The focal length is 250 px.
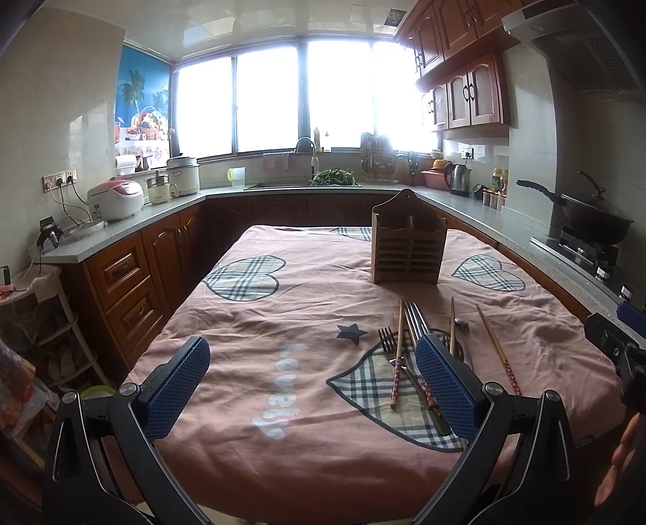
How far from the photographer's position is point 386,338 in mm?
335

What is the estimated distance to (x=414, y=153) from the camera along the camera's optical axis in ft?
5.690

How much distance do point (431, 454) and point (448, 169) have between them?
182.3 cm

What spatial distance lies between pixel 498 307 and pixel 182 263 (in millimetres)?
1505

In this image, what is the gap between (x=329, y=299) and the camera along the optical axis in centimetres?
43.7

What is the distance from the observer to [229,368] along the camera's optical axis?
287 millimetres

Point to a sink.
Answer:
(306, 182)

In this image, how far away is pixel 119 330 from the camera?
0.800 meters

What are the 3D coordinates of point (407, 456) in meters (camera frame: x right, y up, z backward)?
(0.089, -0.175, -0.166)

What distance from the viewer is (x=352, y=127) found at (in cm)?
203.2

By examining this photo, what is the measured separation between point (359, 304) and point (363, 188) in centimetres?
127.3

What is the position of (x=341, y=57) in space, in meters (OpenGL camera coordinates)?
(0.295, 1.973, -1.750)

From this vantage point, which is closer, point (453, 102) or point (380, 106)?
point (453, 102)

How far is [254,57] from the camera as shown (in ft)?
5.815

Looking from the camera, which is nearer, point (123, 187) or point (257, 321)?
point (257, 321)

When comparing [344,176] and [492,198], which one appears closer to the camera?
[492,198]

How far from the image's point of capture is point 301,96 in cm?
192.5

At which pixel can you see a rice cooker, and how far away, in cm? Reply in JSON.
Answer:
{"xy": [116, 198], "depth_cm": 94.7}

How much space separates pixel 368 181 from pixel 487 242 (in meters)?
1.289
